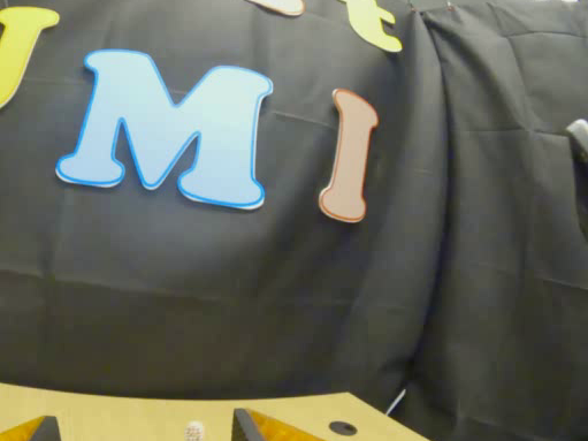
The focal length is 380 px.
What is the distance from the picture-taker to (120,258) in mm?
627

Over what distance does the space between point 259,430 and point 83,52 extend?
84.1cm

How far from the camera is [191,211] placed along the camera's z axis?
70.6cm

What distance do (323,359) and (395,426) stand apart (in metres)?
0.283

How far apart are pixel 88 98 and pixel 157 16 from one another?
0.316 metres

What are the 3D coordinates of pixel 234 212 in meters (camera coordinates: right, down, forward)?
(-0.122, -0.019, 0.751)

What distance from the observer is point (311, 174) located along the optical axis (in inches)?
33.54

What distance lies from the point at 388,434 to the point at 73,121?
0.975 m

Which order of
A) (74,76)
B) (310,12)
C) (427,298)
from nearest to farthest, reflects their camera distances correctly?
(74,76)
(310,12)
(427,298)

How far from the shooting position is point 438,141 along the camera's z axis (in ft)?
3.758

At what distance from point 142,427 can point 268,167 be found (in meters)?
0.624

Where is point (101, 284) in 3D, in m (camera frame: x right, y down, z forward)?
(-0.349, 0.136, 0.602)

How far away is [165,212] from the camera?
680mm

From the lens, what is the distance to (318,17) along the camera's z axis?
3.148 feet

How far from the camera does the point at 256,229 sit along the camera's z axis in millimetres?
774

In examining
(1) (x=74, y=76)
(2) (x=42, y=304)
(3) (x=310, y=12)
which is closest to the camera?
(2) (x=42, y=304)

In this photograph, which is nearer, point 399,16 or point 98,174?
point 98,174

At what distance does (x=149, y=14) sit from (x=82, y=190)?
53.2 centimetres

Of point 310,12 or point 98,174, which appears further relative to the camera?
point 310,12

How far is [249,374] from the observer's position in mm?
767

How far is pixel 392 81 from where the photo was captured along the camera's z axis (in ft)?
3.502

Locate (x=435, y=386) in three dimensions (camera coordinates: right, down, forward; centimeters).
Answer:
(46.7, 50.4, 93.0)

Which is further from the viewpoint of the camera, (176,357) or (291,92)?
(291,92)
